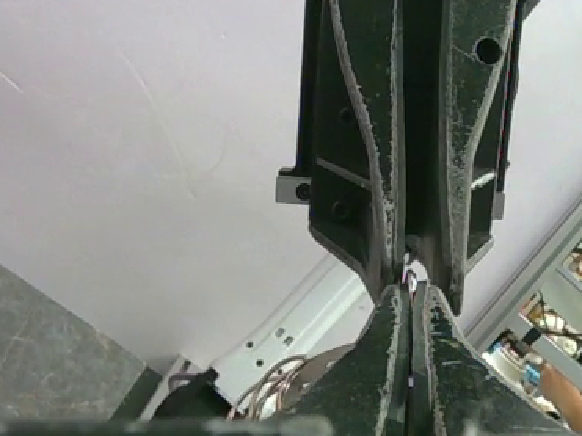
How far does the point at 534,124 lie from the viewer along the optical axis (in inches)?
32.60

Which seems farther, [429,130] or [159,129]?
[159,129]

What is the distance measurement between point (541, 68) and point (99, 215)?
0.580 meters

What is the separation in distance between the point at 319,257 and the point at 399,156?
0.721 meters

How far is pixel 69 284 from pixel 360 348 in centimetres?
84.5

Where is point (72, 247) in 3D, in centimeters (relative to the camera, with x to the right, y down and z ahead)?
(-26.1, 3.6, 89.9)

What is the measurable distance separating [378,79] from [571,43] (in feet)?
2.372

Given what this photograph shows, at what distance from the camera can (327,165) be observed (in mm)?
218

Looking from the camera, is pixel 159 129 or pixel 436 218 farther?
pixel 159 129

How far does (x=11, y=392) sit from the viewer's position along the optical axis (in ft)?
2.233

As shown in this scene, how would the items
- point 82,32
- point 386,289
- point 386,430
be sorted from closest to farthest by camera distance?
point 386,430 < point 386,289 < point 82,32

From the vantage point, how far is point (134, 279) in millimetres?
903

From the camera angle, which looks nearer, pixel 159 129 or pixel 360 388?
pixel 360 388

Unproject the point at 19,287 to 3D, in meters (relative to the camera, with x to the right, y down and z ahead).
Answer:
(-0.302, 0.080, 0.844)

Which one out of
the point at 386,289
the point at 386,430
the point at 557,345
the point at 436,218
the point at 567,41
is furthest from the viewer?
the point at 557,345

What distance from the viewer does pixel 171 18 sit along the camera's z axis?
2.767ft

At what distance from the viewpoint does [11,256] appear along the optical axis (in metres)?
0.886

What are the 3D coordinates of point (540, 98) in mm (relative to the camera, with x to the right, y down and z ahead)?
(316, -153, 820)

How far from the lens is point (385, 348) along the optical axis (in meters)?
0.105

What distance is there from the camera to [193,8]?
0.839 metres

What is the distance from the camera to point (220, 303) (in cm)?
90.5

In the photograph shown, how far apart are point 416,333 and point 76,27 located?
824 millimetres

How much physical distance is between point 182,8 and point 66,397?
17.82 inches
